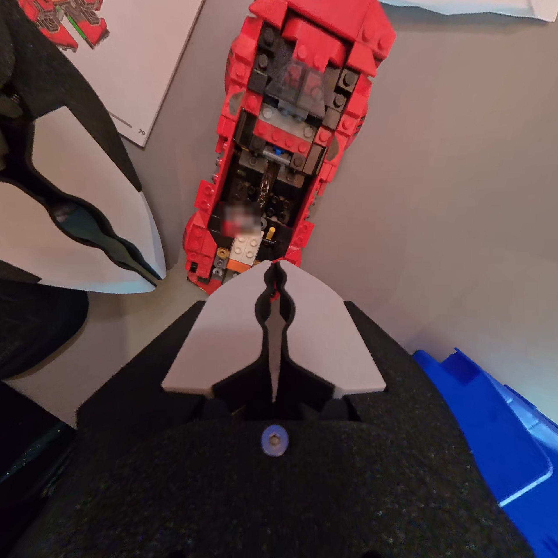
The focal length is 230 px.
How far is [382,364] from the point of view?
0.229 ft

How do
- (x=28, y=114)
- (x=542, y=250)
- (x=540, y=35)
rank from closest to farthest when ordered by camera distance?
1. (x=28, y=114)
2. (x=540, y=35)
3. (x=542, y=250)

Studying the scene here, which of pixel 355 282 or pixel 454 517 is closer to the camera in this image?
pixel 454 517

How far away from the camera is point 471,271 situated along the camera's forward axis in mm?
181

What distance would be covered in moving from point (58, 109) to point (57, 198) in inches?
1.50

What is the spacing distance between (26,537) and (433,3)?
240mm

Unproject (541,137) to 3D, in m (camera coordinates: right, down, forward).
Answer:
(0.171, -0.092, 0.152)

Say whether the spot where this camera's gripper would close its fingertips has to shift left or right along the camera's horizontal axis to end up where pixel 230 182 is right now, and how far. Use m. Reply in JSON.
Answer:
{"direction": "left", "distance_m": 0.027}

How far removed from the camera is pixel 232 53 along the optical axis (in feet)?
0.361

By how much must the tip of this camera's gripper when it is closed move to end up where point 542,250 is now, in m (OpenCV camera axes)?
(0.202, -0.012, 0.034)

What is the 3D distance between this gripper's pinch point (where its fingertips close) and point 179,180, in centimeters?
8.1

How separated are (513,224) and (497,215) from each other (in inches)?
0.64

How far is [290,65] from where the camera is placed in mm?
106

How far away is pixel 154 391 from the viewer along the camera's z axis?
0.206ft

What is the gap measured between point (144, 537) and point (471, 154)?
0.737 ft

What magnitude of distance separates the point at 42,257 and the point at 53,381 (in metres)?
0.154

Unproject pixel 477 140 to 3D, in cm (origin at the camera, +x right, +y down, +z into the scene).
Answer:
(12.8, -8.9, 15.1)

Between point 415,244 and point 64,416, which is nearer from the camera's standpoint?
point 415,244

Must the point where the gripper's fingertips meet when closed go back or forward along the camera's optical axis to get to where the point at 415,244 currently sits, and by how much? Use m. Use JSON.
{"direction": "forward", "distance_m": 0.027}

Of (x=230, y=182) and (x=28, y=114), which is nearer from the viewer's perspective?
(x=28, y=114)

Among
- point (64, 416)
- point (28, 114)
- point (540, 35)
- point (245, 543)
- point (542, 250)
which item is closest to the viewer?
point (245, 543)

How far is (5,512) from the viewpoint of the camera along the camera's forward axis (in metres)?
0.216

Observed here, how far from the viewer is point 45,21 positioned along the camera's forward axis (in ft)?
0.394

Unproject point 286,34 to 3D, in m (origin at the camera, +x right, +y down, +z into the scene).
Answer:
(0.003, -0.110, 0.105)

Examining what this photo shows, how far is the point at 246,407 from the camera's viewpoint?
0.204m

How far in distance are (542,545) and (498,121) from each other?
1.168 ft

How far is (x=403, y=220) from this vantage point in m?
0.165
